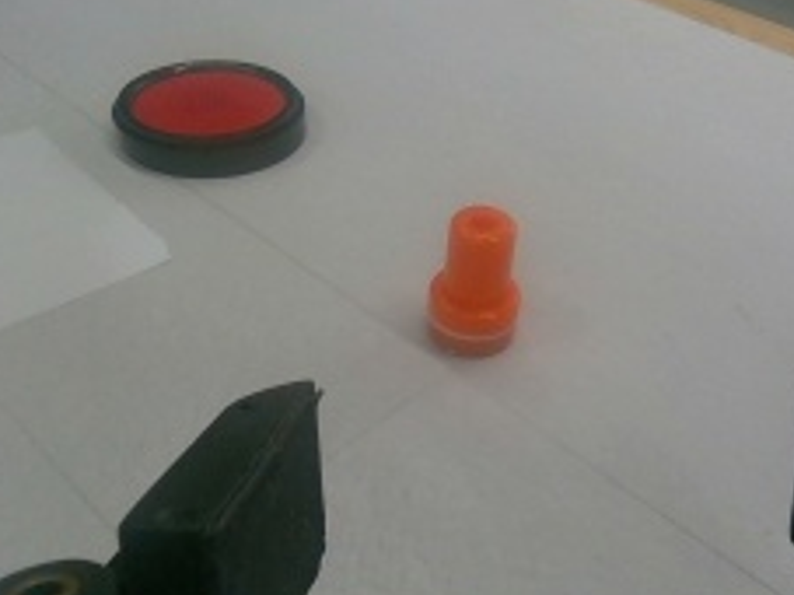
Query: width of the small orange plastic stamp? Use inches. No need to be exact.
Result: 1 inch.
